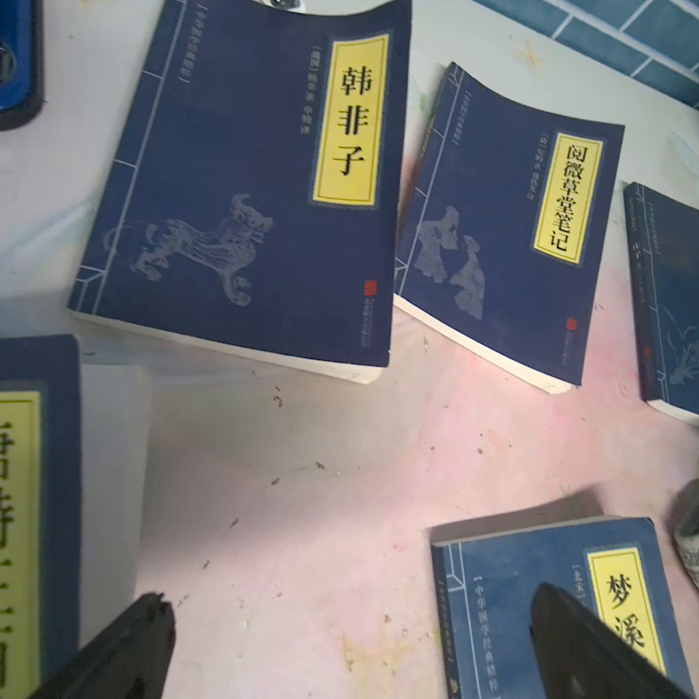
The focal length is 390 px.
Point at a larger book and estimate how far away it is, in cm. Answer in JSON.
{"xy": [242, 243], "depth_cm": 17.6}
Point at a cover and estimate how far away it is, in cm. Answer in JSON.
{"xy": [501, 241], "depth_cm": 24.0}
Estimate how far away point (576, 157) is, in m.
0.262
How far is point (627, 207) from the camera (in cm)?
32.6
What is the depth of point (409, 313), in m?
0.214
